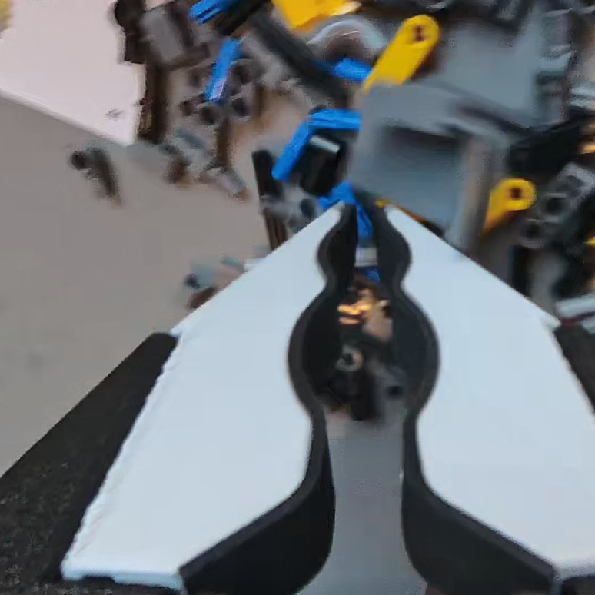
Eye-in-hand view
The distance from the camera to the spot at pixel <461, 360> is 89 millimetres.
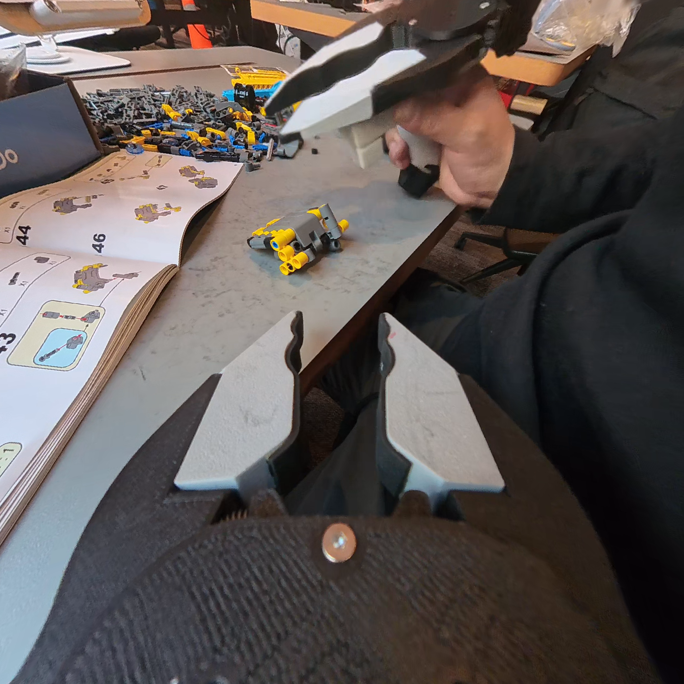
The distance from the camera to the grey table near <229, 296> is 181 millimetres.
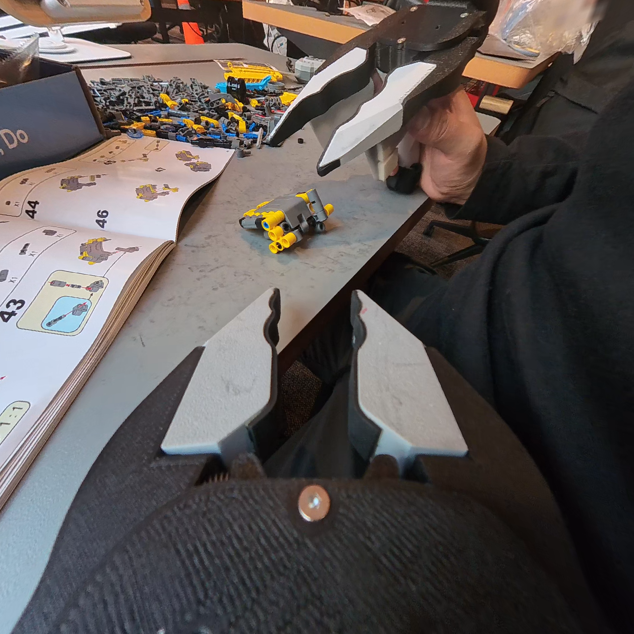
The distance from the camera to the grey table near <212, 274> is 178 millimetres.
